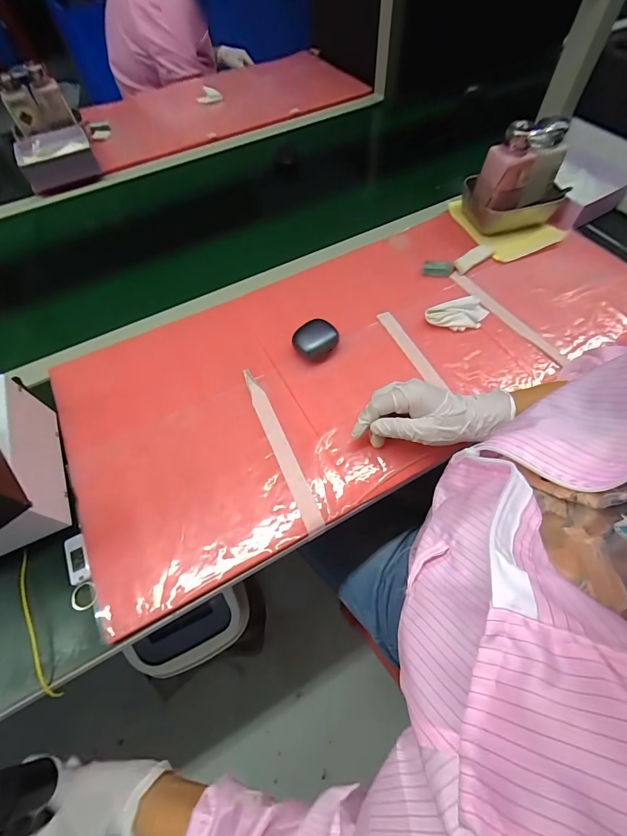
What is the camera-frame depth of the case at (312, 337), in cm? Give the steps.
Opposite edges: (300, 355), (331, 324)
Actual span parallel to the image plane ≈ 5.7 cm
Span in the image = √((331 − 300)² + (355 − 324)²) = 44 px
Focal length ≈ 360 px
Depth = focal length × actual span ÷ span in the image = 360 × 5.7 ÷ 44 = 46.6 cm
